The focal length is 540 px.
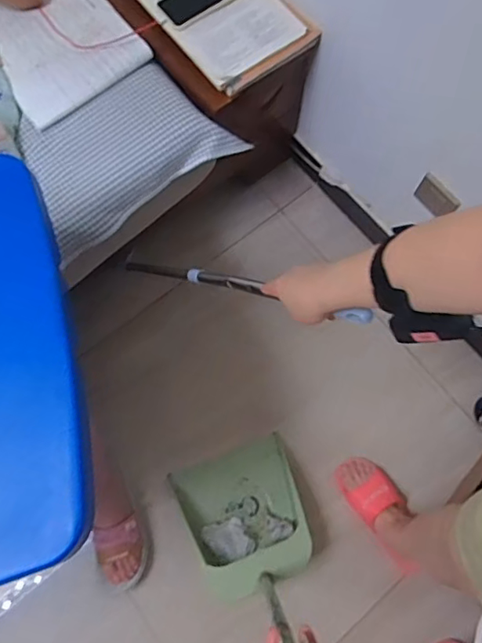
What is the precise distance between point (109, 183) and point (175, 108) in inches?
7.70

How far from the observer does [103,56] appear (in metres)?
1.016

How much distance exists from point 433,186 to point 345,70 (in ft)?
0.936

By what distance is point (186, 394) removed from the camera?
128.5 centimetres

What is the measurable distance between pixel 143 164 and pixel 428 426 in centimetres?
87.0

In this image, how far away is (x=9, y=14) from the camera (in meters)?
1.071

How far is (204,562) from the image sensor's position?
3.554ft

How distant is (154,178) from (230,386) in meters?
0.536

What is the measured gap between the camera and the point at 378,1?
0.829m

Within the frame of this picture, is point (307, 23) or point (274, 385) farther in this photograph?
point (274, 385)

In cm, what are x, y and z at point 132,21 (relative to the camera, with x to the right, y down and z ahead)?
(-22.0, -61.8, 105.2)

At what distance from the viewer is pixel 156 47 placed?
1.027 m

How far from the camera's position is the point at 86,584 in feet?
3.725

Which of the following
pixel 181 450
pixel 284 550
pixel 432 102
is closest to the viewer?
pixel 432 102

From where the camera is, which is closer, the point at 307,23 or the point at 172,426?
the point at 307,23

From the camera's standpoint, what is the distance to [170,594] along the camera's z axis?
1165 millimetres

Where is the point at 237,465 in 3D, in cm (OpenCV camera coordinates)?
(-0.7, 30.5, 123.4)

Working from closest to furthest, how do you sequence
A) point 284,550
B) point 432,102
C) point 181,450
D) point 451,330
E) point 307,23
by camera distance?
point 451,330 → point 432,102 → point 307,23 → point 284,550 → point 181,450

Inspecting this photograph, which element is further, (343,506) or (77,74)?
(343,506)

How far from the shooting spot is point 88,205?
981 millimetres

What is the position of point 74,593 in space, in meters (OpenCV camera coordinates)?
(-0.324, 0.521, 1.131)

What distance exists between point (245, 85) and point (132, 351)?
634 millimetres

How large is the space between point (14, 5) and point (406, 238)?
1.061 m
